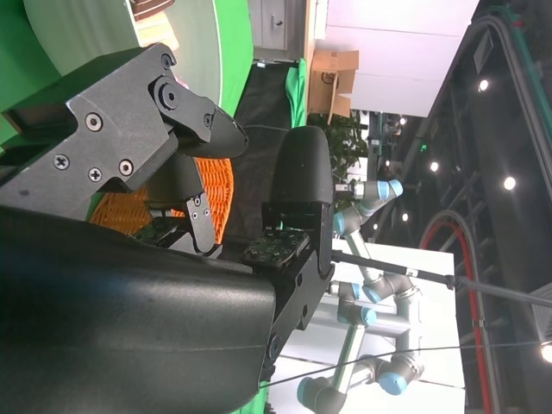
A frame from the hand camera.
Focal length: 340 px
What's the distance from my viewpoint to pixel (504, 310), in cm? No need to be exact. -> The depth is 416 cm.
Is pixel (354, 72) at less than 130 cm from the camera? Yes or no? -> no
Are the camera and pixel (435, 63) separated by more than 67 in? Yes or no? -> yes
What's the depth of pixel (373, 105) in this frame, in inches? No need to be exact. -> Roughly 120 in from the viewpoint.
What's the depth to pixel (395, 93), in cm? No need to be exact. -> Roughly 291 cm.
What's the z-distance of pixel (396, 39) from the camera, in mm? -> Close to 2499 mm.
